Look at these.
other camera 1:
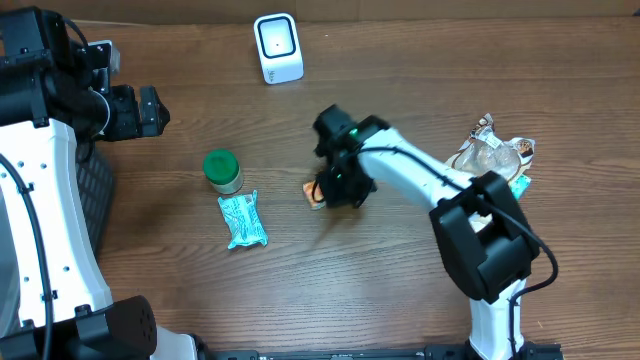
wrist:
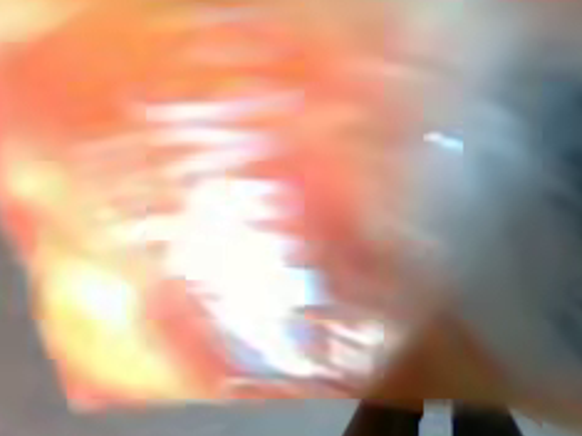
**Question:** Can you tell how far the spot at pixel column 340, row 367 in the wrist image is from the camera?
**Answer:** Roughly 9 cm

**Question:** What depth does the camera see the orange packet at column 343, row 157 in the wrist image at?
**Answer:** Roughly 9 cm

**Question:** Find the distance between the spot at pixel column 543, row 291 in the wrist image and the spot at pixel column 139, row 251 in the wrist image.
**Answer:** Roughly 5 cm

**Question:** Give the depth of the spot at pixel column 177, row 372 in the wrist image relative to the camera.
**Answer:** Roughly 10 cm

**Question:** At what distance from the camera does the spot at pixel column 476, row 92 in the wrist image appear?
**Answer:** Roughly 8 cm

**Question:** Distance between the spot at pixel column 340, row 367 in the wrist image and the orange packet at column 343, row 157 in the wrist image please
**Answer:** Roughly 2 cm

